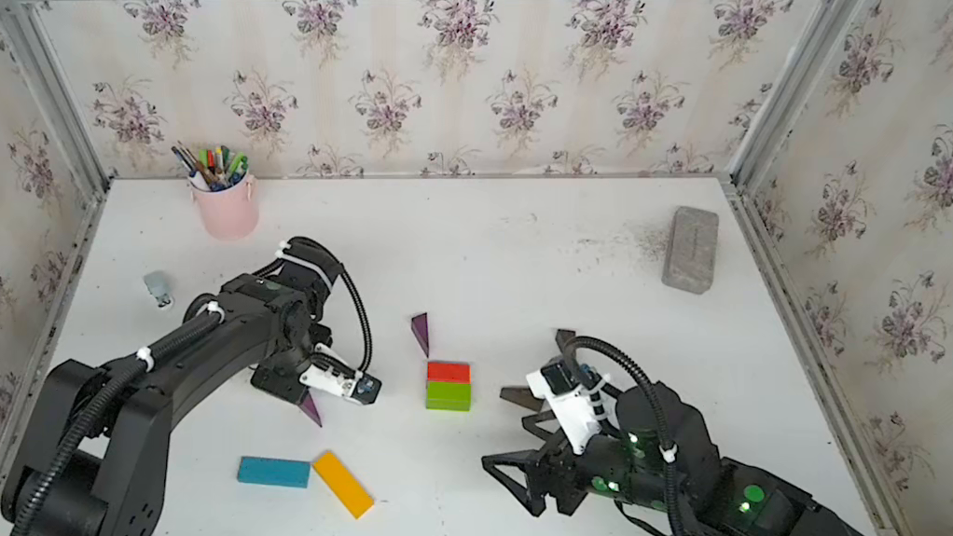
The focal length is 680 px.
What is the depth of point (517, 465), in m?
0.67
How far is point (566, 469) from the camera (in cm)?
65.4
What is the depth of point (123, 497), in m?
0.46
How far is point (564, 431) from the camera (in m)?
0.66
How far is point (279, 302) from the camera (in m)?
0.66
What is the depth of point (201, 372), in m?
0.55
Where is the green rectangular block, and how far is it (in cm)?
(439, 394), 93.9 cm
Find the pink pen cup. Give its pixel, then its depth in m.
(226, 213), 1.083 m
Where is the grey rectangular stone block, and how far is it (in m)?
(689, 254), 1.085 m
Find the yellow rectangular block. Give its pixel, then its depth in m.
(344, 486), 0.880 m
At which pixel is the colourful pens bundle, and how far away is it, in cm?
(221, 168), 109.1 cm
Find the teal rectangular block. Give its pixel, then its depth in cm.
(295, 474), 88.5 cm
